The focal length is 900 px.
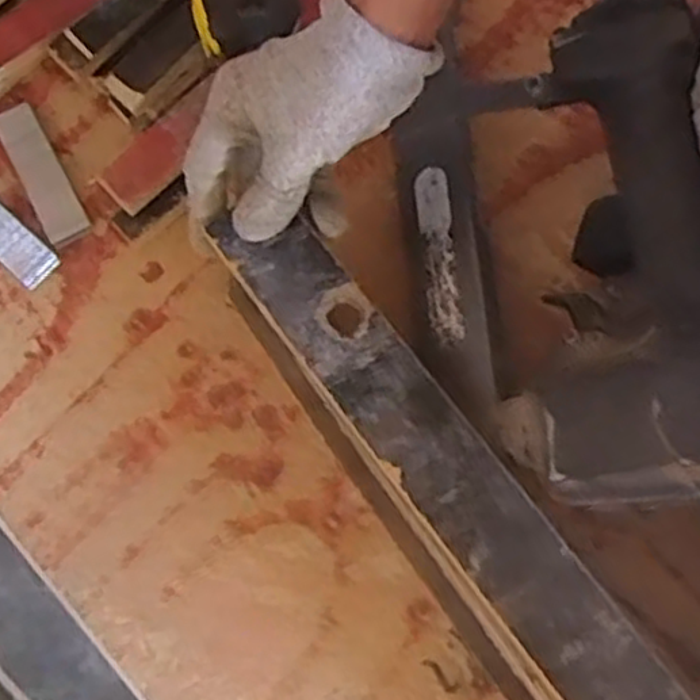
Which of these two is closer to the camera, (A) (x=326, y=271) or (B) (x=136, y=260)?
(A) (x=326, y=271)

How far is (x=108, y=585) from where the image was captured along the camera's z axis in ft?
1.63

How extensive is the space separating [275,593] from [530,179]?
11.58 inches

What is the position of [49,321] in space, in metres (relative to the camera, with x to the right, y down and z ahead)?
(-0.182, -0.017, 0.530)

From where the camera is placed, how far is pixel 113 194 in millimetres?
528

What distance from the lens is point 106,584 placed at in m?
0.50

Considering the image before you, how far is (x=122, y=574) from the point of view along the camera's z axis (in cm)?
49.8

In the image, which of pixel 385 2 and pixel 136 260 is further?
pixel 136 260

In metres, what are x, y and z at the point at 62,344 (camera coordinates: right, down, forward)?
(-0.172, -0.003, 0.526)

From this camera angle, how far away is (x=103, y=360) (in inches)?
20.78

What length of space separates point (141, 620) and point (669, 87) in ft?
1.29

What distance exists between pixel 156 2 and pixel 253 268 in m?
0.21

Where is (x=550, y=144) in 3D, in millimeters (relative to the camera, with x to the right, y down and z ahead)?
(127, -131, 570)

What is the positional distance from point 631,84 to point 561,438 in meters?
0.18

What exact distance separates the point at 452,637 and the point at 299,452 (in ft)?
0.42

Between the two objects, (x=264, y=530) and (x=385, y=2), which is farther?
(x=264, y=530)

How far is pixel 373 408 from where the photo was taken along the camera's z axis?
0.45 m

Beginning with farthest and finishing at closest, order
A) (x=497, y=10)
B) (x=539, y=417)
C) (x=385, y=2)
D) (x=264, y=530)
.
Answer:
(x=497, y=10) → (x=264, y=530) → (x=539, y=417) → (x=385, y=2)

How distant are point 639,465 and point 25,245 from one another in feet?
1.20

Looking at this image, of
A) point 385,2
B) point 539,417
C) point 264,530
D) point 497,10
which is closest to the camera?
point 385,2

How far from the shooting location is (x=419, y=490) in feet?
1.47

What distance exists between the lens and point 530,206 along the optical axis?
0.56 meters

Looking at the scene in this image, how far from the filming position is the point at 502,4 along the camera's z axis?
60.1 cm
